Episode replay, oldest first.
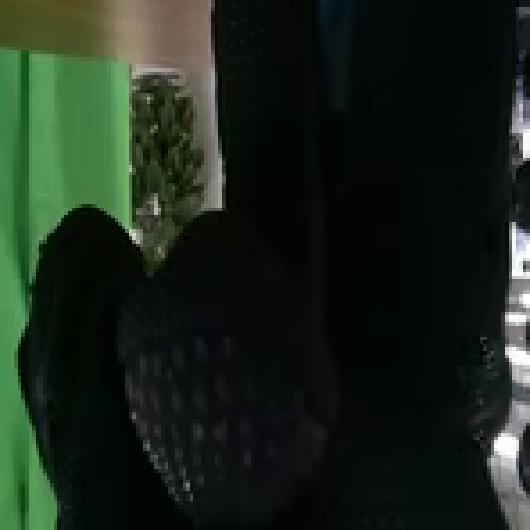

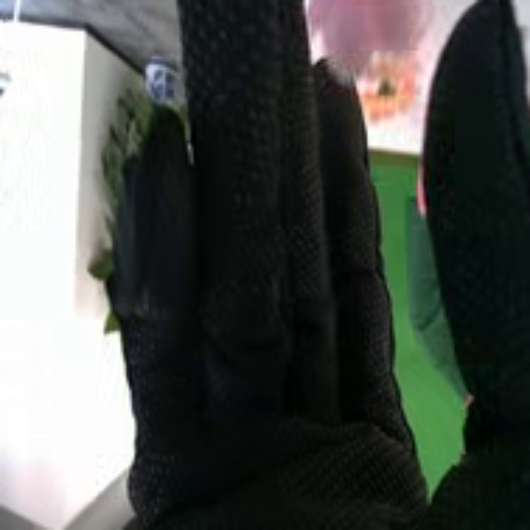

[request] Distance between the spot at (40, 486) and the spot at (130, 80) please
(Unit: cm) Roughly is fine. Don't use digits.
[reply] Two hundred nineteen centimetres.
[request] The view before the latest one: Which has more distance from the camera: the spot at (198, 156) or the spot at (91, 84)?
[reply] The spot at (198, 156).
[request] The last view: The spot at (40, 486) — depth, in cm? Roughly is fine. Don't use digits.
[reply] Two hundred seventy-eight centimetres.
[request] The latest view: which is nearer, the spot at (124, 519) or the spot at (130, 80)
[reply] The spot at (130, 80).
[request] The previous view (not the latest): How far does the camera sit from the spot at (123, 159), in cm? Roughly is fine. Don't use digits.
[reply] One hundred thirty-eight centimetres.
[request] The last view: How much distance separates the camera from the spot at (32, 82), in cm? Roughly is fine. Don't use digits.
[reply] Two hundred sixty-nine centimetres.
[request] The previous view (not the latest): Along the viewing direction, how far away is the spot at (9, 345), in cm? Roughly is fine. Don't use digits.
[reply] One hundred eight centimetres.
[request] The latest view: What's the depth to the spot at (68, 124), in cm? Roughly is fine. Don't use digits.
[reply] Two hundred sixty-seven centimetres.
